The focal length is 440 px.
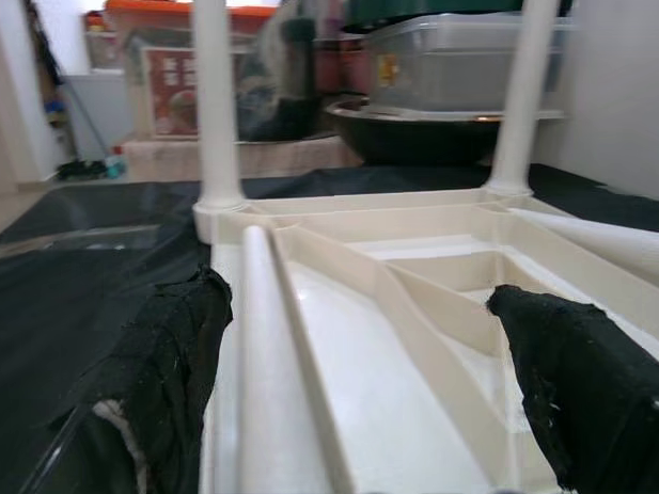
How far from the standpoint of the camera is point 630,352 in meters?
0.07

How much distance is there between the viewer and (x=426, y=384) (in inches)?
9.41

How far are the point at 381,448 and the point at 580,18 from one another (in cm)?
72.6

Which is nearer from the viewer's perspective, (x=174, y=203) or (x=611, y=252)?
(x=611, y=252)

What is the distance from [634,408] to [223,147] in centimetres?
38.5

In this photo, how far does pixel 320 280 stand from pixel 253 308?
0.332 ft

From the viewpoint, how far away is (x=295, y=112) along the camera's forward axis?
976 millimetres

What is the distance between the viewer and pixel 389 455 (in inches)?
7.72

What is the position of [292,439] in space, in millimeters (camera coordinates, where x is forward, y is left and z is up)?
(174, 15, -77)

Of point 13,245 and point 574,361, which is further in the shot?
point 13,245

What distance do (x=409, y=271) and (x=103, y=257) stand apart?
264mm

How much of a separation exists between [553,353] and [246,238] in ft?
1.07

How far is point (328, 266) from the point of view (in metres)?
0.36

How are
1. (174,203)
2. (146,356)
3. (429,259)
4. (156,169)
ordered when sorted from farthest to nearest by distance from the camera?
(156,169) > (174,203) > (429,259) > (146,356)

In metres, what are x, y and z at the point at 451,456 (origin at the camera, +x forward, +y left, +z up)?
(0.196, -0.056, -0.096)

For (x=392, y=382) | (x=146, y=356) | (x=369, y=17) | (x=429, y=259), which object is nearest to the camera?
(x=146, y=356)

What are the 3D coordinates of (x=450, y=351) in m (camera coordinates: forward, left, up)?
(0.243, -0.068, -0.059)

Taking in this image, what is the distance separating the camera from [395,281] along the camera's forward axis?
12.00 inches

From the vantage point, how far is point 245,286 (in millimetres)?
294

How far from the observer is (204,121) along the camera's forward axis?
0.39 metres

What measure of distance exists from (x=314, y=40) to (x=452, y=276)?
0.80 m

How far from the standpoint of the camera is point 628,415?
6.1 centimetres

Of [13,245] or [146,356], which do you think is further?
[13,245]
